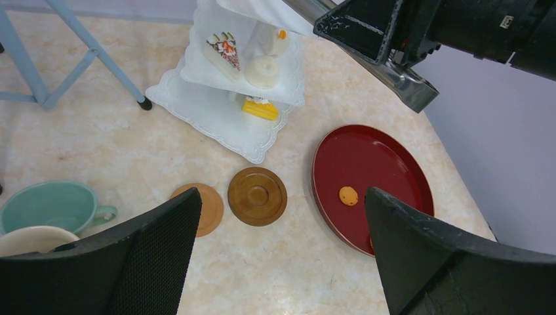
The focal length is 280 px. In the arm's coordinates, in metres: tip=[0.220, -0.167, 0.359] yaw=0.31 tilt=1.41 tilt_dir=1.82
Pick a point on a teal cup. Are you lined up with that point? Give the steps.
Teal cup: pixel (46, 205)
Going straight down, the gripper lands at: (201, 278)
Error right in the picture ≈ -0.218 m
Error up in the picture ≈ 0.074 m
Picture right, in the arm's axes = (cos(yaw), sin(yaw)) = (cos(0.31), sin(0.31)) = (0.952, 0.305)
Picture up, in the arm's axes = (-sin(yaw), cos(yaw)) = (-0.305, 0.952)
Move = error right × picture right + error up × picture up = -0.218 × (0.952, 0.305) + 0.074 × (-0.305, 0.952) = (-0.230, 0.004) m
Target = tip + move = (0.220, -0.167) + (-0.230, 0.004) = (-0.010, -0.163) m
Distance to move = √((-0.230)² + 0.004²) = 0.230 m
Lined up (within 0.02 m)? 0.230 ≥ 0.02, so no
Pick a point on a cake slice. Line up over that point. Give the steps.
Cake slice: pixel (221, 51)
Going straight down, the gripper lands at: (201, 278)
Error right in the picture ≈ -0.034 m, after correcting for the viewing angle (in raw pixels, the point is right of the landing spot)
Error up in the picture ≈ 0.296 m
Picture right, in the arm's axes = (cos(yaw), sin(yaw)) = (cos(0.31), sin(0.31)) = (0.952, 0.305)
Picture up, in the arm's axes = (-sin(yaw), cos(yaw)) = (-0.305, 0.952)
Move = error right × picture right + error up × picture up = -0.034 × (0.952, 0.305) + 0.296 × (-0.305, 0.952) = (-0.123, 0.271) m
Target = tip + move = (0.220, -0.167) + (-0.123, 0.271) = (0.097, 0.104) m
Distance to move = √((-0.123)² + 0.271²) = 0.298 m
Lined up before moving (within 0.02 m)? 0.298 ≥ 0.02, so no
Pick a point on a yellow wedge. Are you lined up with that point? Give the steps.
Yellow wedge: pixel (260, 109)
Going straight down, the gripper lands at: (201, 278)
Error right in the picture ≈ 0.066 m
Error up in the picture ≈ 0.319 m
Picture right, in the arm's axes = (cos(yaw), sin(yaw)) = (cos(0.31), sin(0.31)) = (0.952, 0.305)
Picture up, in the arm's axes = (-sin(yaw), cos(yaw)) = (-0.305, 0.952)
Move = error right × picture right + error up × picture up = 0.066 × (0.952, 0.305) + 0.319 × (-0.305, 0.952) = (-0.034, 0.324) m
Target = tip + move = (0.220, -0.167) + (-0.034, 0.324) = (0.186, 0.157) m
Distance to move = √((-0.034)² + 0.324²) = 0.326 m
Lined up (within 0.02 m)? 0.326 ≥ 0.02, so no
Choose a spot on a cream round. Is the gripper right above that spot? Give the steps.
Cream round: pixel (262, 71)
Going straight down, the gripper lands at: (201, 278)
Error right in the picture ≈ 0.033 m
Error up in the picture ≈ 0.287 m
Picture right, in the arm's axes = (cos(yaw), sin(yaw)) = (cos(0.31), sin(0.31)) = (0.952, 0.305)
Picture up, in the arm's axes = (-sin(yaw), cos(yaw)) = (-0.305, 0.952)
Move = error right × picture right + error up × picture up = 0.033 × (0.952, 0.305) + 0.287 × (-0.305, 0.952) = (-0.056, 0.283) m
Target = tip + move = (0.220, -0.167) + (-0.056, 0.283) = (0.164, 0.116) m
Distance to move = √((-0.056)² + 0.283²) = 0.288 m
Lined up (within 0.02 m)? 0.288 ≥ 0.02, so no
